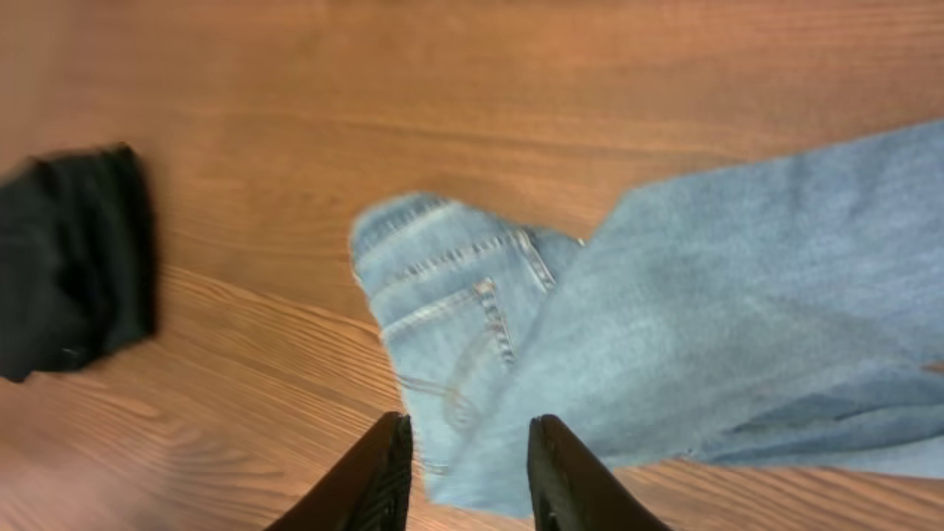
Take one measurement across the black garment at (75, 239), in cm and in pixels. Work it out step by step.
Actual size ≈ 26.0 cm
Edges: (73, 153), (78, 367)
Size in the image = √((78 - 73)² + (367 - 153)²) = 214 px
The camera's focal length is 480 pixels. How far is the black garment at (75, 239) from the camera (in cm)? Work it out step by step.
Depth = focal length × actual size / size in the image = 480 × 26.0 / 214 = 58.3 cm
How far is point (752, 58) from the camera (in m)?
0.406
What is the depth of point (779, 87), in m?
0.393
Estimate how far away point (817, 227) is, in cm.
36.3
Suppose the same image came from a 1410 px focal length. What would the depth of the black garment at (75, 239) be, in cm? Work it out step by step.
Depth = focal length × actual size / size in the image = 1410 × 26.0 / 214 = 171.3 cm
